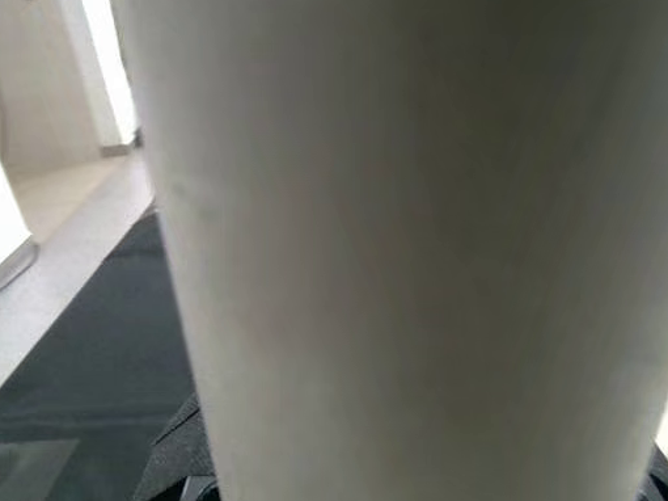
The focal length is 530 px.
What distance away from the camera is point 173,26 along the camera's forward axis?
43 mm

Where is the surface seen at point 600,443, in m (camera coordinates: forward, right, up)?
(0.054, 0.028, -0.020)

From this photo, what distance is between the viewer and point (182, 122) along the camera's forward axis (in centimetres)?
4.6

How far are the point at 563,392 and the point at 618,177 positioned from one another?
21 millimetres

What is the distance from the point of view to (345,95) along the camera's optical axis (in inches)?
1.61

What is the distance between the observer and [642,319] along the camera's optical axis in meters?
0.049

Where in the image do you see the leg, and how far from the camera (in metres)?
[427, 253], 0.045 metres

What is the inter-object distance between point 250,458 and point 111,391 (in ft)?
1.099

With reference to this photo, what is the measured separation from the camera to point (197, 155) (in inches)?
1.84

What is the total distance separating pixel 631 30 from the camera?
1.49 inches

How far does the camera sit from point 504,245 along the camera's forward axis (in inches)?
1.73

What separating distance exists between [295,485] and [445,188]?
0.124 feet

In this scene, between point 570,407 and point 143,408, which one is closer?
point 570,407

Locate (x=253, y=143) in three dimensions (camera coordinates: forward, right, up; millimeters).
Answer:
(44, -7, 9)

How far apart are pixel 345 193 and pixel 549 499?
0.135 feet

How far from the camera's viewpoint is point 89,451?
30.6 centimetres

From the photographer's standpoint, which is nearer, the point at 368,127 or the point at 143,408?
the point at 368,127

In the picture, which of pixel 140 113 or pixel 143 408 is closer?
pixel 140 113
